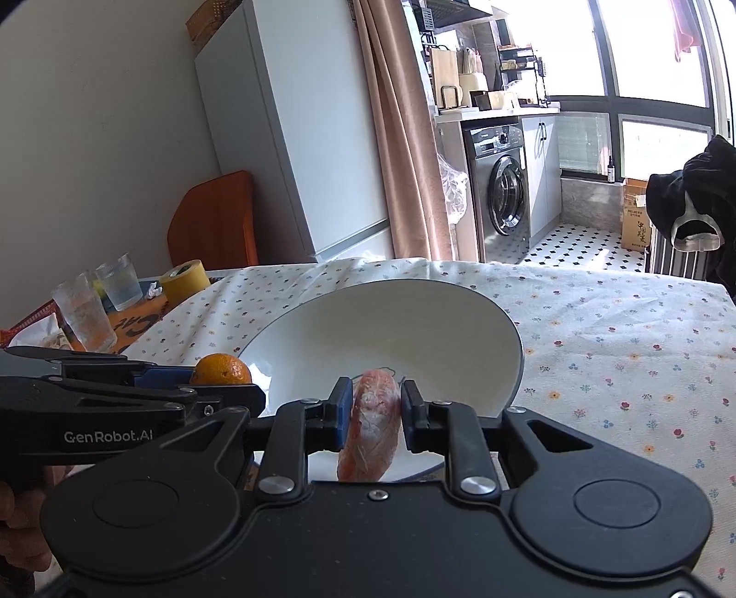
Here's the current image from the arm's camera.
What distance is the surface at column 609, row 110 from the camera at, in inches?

68.3

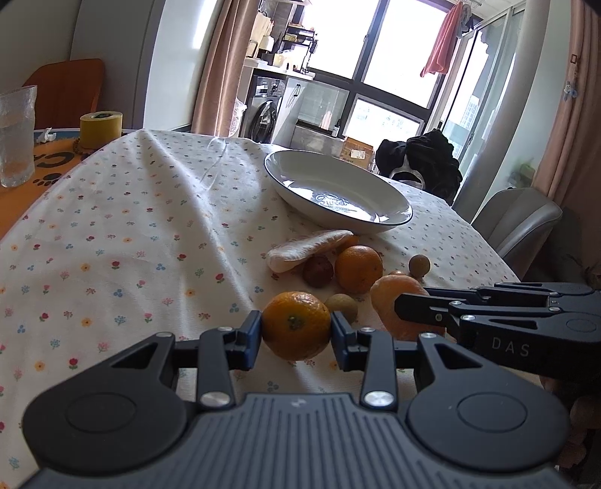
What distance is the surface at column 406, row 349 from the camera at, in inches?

3.6

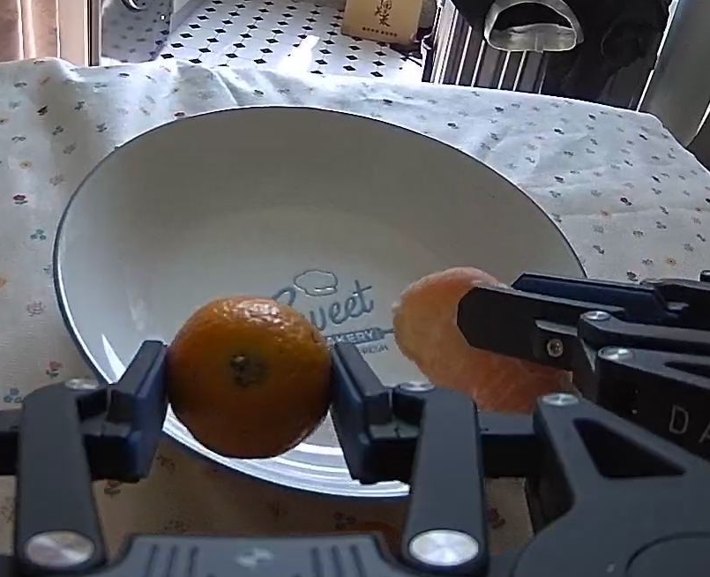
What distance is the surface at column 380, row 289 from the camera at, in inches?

11.1

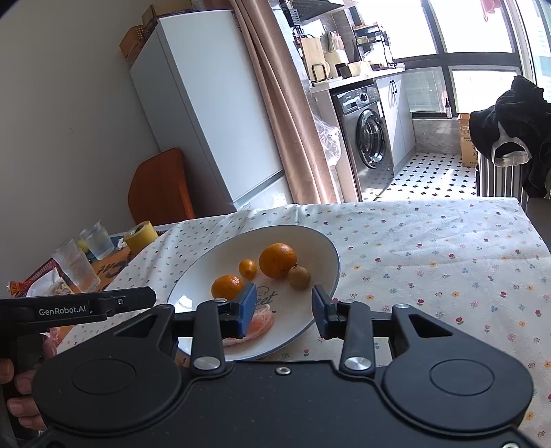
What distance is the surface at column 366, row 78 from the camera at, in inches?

60.1

